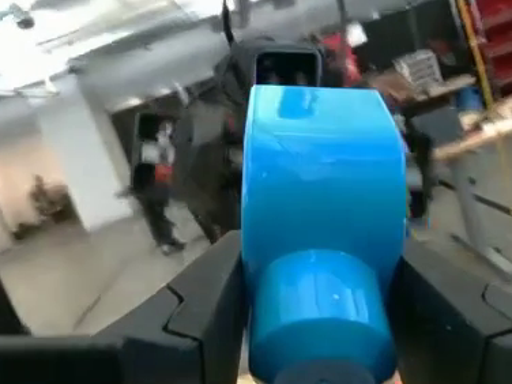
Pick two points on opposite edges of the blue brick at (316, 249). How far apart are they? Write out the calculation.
Physical size ≈ 3.1 cm
Endpoints: (241, 249), (403, 249)
Size in pixels = 403 - 241 = 162 px
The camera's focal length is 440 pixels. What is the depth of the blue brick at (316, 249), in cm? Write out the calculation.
Distance from the camera = focal length × physical size / size in pixels = 440 × 3.1 / 162 = 8.4 cm
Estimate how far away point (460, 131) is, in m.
2.21
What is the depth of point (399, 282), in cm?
8.5
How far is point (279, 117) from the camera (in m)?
0.09
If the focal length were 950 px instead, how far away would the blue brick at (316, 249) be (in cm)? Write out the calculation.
Distance from the camera = focal length × physical size / size in pixels = 950 × 3.1 / 162 = 18.2 cm
